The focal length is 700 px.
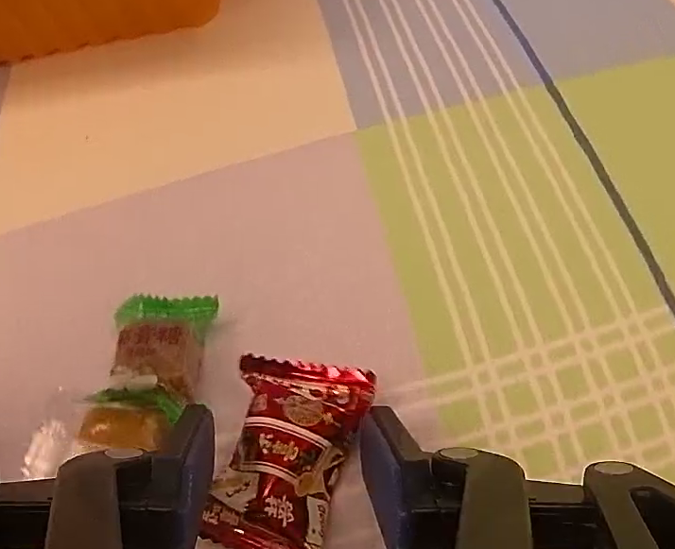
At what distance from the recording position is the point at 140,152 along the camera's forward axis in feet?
0.817

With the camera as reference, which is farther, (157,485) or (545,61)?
(545,61)

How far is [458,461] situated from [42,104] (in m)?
0.251

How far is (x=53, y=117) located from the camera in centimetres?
27.1

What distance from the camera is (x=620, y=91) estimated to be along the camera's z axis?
23.6cm

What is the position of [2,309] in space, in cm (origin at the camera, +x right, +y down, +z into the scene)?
(-11.0, 1.2, 21.6)

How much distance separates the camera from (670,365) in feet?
0.572

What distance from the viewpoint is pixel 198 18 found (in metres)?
0.287

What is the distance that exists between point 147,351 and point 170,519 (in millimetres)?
96

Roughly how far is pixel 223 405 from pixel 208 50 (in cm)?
16.1

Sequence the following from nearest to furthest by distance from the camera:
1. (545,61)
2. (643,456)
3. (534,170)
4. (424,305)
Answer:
(643,456) → (424,305) → (534,170) → (545,61)

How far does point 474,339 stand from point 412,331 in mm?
17

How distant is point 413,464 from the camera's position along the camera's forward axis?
0.334ft

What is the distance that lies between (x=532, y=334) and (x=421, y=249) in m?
0.043

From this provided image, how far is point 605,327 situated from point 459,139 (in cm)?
8.2

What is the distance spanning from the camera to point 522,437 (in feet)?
0.557

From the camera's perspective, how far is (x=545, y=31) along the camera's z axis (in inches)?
10.21

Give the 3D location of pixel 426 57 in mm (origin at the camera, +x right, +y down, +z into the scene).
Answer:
(35, -82, 259)

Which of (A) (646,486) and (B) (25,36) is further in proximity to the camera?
(B) (25,36)

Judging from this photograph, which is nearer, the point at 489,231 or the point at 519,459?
the point at 519,459

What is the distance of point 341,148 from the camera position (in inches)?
9.30

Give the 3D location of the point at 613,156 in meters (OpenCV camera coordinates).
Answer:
(0.091, -0.038, 0.218)

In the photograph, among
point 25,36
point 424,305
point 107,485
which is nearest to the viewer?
point 107,485
